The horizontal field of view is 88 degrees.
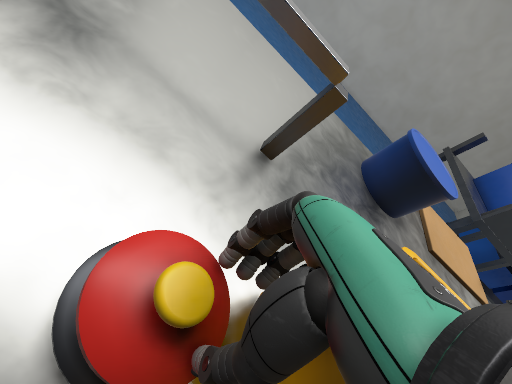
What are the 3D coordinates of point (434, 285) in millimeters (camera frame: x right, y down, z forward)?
(55, 29, 82)

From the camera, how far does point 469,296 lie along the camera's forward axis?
67.8 cm

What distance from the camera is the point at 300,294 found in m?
0.093

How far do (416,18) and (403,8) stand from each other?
0.206m

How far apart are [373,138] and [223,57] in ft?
12.602

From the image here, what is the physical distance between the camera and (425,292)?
0.252 feet

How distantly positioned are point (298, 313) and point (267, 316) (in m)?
0.013

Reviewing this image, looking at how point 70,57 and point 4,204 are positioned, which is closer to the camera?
point 4,204

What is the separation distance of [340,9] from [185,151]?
13.298 feet

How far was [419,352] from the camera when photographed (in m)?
0.063

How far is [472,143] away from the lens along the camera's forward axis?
171.3cm

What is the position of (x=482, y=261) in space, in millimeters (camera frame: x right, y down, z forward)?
(2070, 635, 2445)

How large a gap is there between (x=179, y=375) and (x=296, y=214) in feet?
0.378

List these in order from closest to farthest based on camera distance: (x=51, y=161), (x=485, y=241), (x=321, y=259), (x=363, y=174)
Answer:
(x=321, y=259) → (x=51, y=161) → (x=363, y=174) → (x=485, y=241)

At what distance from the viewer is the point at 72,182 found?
20.4 cm

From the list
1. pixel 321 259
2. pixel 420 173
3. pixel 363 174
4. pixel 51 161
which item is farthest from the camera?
pixel 363 174

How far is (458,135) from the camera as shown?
4.063m

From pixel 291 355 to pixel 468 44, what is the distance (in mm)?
4567

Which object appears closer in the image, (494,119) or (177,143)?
(177,143)

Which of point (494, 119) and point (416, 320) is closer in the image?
point (416, 320)

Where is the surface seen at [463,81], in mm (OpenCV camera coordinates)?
(2784, -1483, 3589)

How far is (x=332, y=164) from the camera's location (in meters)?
0.514

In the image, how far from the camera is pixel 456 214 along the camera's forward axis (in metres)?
4.938
